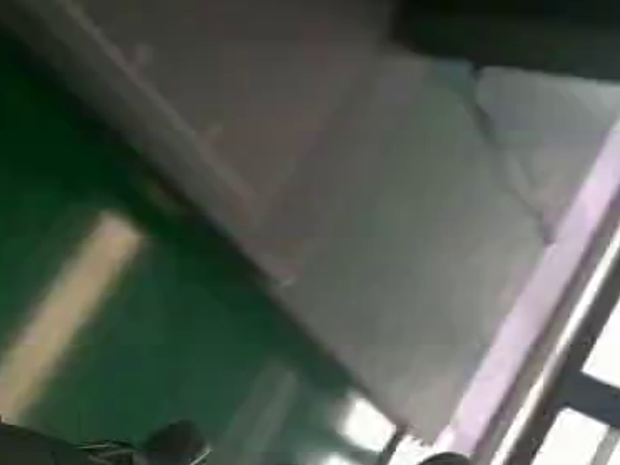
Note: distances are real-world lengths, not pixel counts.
| spatial distance the spot at pixel <238, 9> to the spot at pixel <321, 17> | 50 mm |
| lens-to-spot at pixel <321, 17> distance | 331 mm |
| the spot at pixel <610, 44> depth (from camera) | 308 mm |
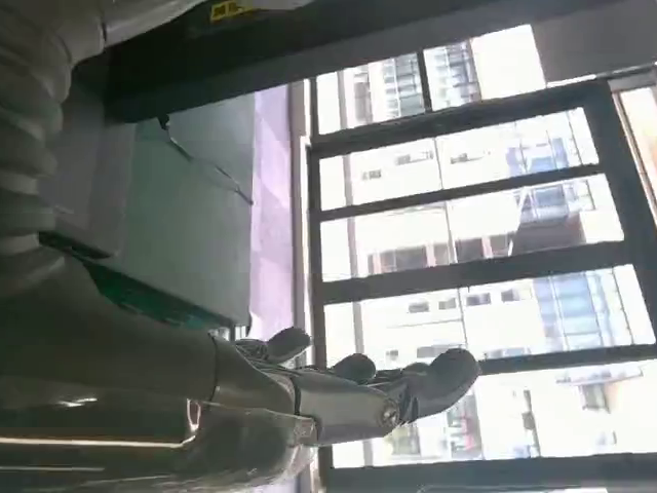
| spatial distance the spot at pixel <420, 196> to the spot at pixel <136, 201> | 1848 mm |
| lens-to-spot at pixel <523, 288> distance | 1947 mm |
| the spot at pixel <136, 201> depth (from camera) | 490 mm |
